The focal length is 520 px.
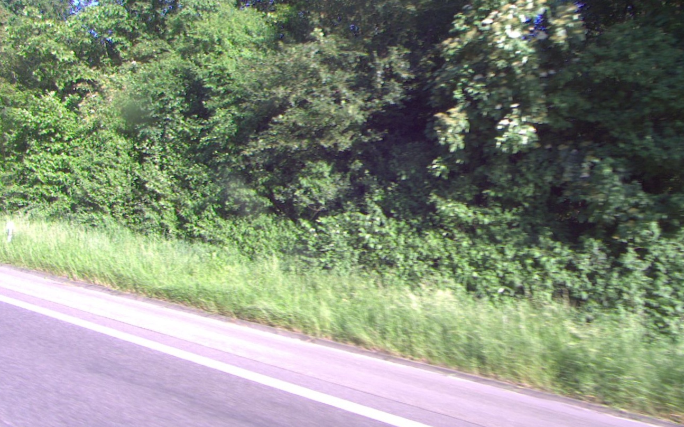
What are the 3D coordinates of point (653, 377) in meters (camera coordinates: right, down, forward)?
(4.15, 2.10, 6.66)

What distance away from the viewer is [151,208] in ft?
61.5

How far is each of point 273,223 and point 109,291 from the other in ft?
15.6

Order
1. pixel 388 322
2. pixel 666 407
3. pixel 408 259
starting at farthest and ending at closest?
pixel 408 259 > pixel 388 322 > pixel 666 407

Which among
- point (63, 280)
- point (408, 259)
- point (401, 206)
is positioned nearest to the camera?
point (408, 259)

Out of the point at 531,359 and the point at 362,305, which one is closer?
the point at 531,359

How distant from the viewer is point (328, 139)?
1317 centimetres

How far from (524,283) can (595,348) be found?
3589 mm

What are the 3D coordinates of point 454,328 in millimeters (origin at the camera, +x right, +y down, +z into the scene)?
(1864, 1822, 8429)

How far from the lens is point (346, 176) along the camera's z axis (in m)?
14.2

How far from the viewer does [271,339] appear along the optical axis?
8.97 m

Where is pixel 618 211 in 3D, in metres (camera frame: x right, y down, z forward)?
(5.47, -0.04, 10.19)

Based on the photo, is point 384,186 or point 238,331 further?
point 384,186

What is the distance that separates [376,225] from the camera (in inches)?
512

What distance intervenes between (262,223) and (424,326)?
786 centimetres

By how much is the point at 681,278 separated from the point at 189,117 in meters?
15.7

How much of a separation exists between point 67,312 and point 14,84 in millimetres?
31402

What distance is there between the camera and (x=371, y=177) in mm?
14171

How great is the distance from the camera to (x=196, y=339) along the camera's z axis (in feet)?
26.7

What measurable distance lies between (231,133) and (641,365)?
12769 mm

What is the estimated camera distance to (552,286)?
1037 centimetres

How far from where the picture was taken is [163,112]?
63.6 ft

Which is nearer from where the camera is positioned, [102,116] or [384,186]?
[384,186]
